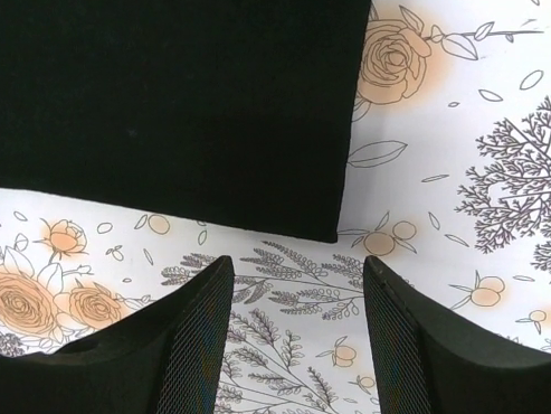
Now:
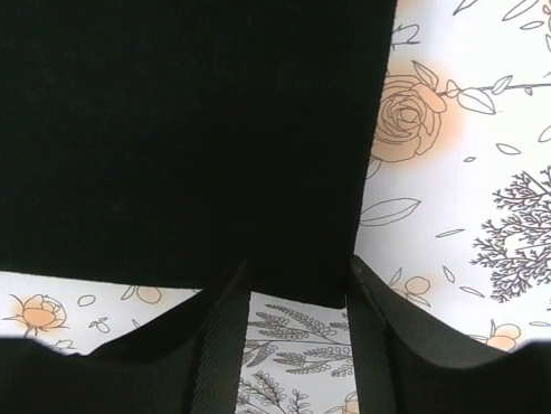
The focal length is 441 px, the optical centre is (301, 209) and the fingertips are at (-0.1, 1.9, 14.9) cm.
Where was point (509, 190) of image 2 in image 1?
[491, 137]
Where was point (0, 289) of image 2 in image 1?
[32, 212]
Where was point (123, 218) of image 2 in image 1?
[138, 143]
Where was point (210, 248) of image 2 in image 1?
[213, 179]
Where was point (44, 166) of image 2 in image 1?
[74, 93]
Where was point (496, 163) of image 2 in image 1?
[479, 110]
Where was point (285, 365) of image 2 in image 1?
[279, 304]
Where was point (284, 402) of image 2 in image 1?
[278, 342]
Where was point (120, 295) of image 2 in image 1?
[133, 225]
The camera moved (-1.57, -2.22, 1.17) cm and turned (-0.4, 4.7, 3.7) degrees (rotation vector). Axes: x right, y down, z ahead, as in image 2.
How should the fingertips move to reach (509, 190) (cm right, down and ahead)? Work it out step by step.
Match in image 1: (491, 137)
Lens distortion: small
Corrected for the turn = (491, 137) rotated by (0.4, -4.7, -3.7) degrees = (445, 125)
Disparity in y = 125 - 190 = -65 px
Pixels from centre = 125 - 209 = -84 px
Depth = (focal length * move down - pixels from centre * move ahead) / disparity = (441 * (-2.22) - (-84) * 1.17) / (-65) = (-979.02 - (-98.28)) / (-65) = -880.74 / (-65) = 13.5 cm
Right of the camera = (x - centre x) * depth / focal length = (509 - 301) * 13.5 / 441 = 6.4 cm
Down from the camera = (y - centre y) * depth / focal length = (190 - 209) * 13.5 / 441 = -0.6 cm
From the fingertips = (right, down, depth) - fingertips = (6.4, -0.6, 13.5) - (-0.1, 1.9, 14.9) = (6.5, -2.5, -1.4) cm
Between the fingers? no
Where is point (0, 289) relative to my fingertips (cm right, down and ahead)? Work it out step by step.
Match in image 1: (32, 212)
Lens distortion: small
Corrected for the turn = (32, 212) rotated by (0.4, -4.7, -3.7) degrees = (-20, 229)
Disparity in y = 229 - 289 = -60 px
Pixels from centre = 229 - 209 = 20 px
Depth = (focal length * move down - pixels from centre * move ahead) / disparity = (441 * (-2.22) - 20 * 1.17) / (-60) = (-979.02 - 23.4) / (-60) = -1002.42 / (-60) = 16.7 cm
Right of the camera ≈ -11.6 cm
Down from the camera ≈ 3.0 cm
From the fingertips = (right, down, depth) - fingertips = (-11.6, 3.0, 16.7) - (-0.1, 1.9, 14.9) = (-11.5, 1.1, 1.8) cm
Between the fingers? no
